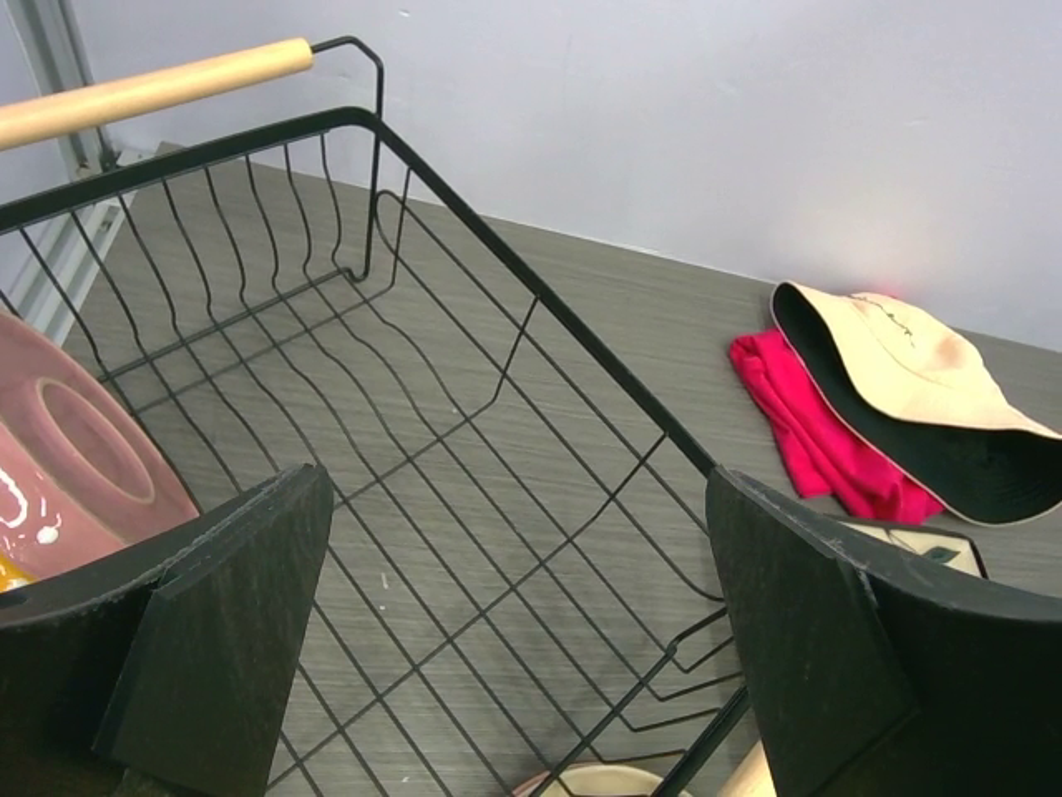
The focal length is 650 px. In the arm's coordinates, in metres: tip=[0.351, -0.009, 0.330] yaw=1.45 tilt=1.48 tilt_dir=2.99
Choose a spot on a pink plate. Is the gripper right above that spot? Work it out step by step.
Pink plate: pixel (90, 488)
Going straight down, the gripper lands at: (380, 705)
Error right in the picture ≈ -0.146 m
Error up in the picture ≈ 0.059 m
Picture right, in the arm's axes = (cos(yaw), sin(yaw)) = (cos(1.45), sin(1.45)) = (0.121, 0.993)
Picture up, in the arm's axes = (-sin(yaw), cos(yaw)) = (-0.993, 0.121)
Move = error right × picture right + error up × picture up = -0.146 × (0.121, 0.993) + 0.059 × (-0.993, 0.121) = (-0.076, -0.138) m
Target = tip + move = (0.351, -0.009) + (-0.076, -0.138) = (0.275, -0.147) m
Length of the move = √((-0.076)² + (-0.138)²) = 0.158 m
Lined up (within 0.02 m)? 0.158 ≥ 0.02, so no
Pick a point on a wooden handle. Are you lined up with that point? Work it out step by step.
Wooden handle: pixel (57, 115)
Going straight down, the gripper lands at: (380, 705)
Error right in the picture ≈ -0.206 m
Error up in the picture ≈ 0.230 m
Picture right, in the arm's axes = (cos(yaw), sin(yaw)) = (cos(1.45), sin(1.45)) = (0.121, 0.993)
Picture up, in the arm's axes = (-sin(yaw), cos(yaw)) = (-0.993, 0.121)
Move = error right × picture right + error up × picture up = -0.206 × (0.121, 0.993) + 0.230 × (-0.993, 0.121) = (-0.253, -0.177) m
Target = tip + move = (0.351, -0.009) + (-0.253, -0.177) = (0.098, -0.186) m
Length of the move = √((-0.253)² + (-0.177)²) = 0.309 m
Lined up (within 0.02 m)? 0.309 ≥ 0.02, so no
